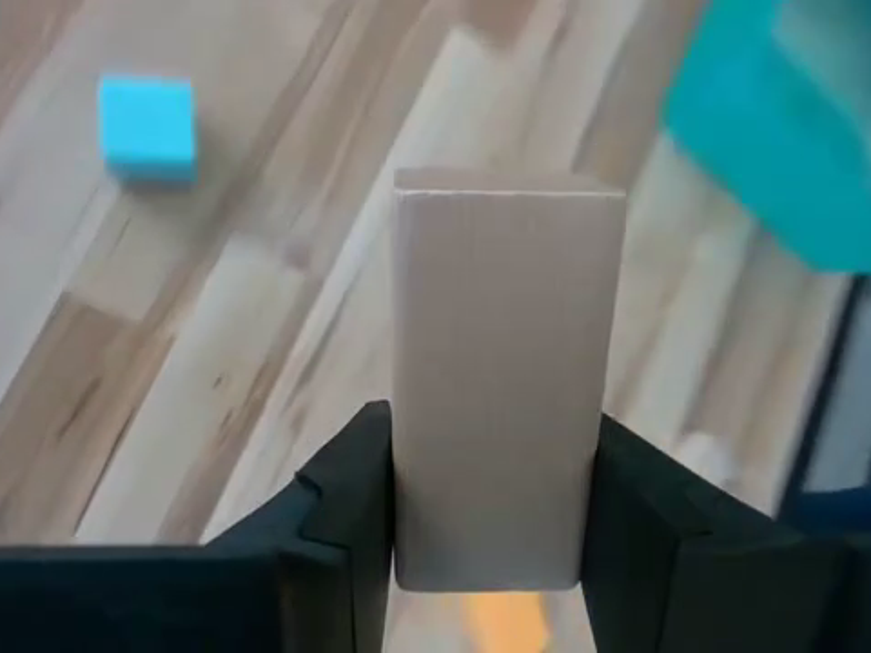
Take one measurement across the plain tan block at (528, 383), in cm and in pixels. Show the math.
Physical size ~ 2.9 cm
Opposite edges: (392, 377), (602, 387)
Size in pixels = sqrt((602 - 392)**2 + (387 - 377)**2) = 210 px
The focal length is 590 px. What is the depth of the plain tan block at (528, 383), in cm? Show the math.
Depth = focal length * physical size / size in pixels = 590 * 2.9 / 210 = 8.1 cm
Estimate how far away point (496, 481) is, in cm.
8.4
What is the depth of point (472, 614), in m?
0.286
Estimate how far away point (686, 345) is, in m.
0.339
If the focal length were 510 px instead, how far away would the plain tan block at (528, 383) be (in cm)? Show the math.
Depth = focal length * physical size / size in pixels = 510 * 2.9 / 210 = 7.0 cm
